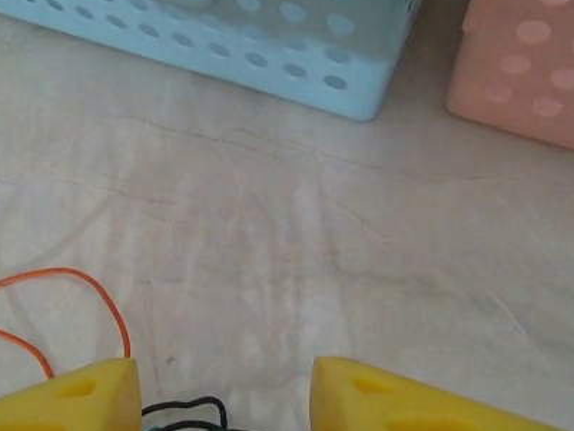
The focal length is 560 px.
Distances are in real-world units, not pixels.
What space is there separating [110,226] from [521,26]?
0.144 meters

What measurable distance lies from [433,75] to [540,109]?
0.045 metres

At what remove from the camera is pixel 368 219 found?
198 millimetres

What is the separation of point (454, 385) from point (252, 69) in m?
0.123

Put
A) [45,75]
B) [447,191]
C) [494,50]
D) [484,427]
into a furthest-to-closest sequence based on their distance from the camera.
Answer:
[45,75]
[447,191]
[494,50]
[484,427]

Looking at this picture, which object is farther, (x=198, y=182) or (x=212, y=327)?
(x=198, y=182)

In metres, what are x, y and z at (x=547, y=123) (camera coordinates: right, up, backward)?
(0.085, 0.031, -0.194)

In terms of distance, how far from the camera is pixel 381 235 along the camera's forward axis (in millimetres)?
195

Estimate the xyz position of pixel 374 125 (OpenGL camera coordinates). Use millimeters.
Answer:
(32, 34, -213)

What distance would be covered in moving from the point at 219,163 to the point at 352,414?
145 mm

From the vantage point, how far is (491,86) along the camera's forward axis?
0.611 feet

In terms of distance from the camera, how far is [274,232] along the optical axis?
0.644 feet

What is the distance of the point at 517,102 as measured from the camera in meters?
0.189

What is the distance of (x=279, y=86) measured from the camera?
0.208 metres

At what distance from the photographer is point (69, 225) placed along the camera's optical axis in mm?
199

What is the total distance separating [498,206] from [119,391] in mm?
156

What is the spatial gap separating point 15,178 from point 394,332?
149 mm

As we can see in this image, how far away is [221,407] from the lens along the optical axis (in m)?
0.172

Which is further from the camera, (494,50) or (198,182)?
(198,182)

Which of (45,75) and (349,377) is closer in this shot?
(349,377)

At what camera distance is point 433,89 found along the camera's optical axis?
0.717 ft

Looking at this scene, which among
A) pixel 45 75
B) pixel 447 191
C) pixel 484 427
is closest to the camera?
pixel 484 427

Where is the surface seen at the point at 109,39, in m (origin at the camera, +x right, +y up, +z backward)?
(-0.073, 0.072, -0.220)
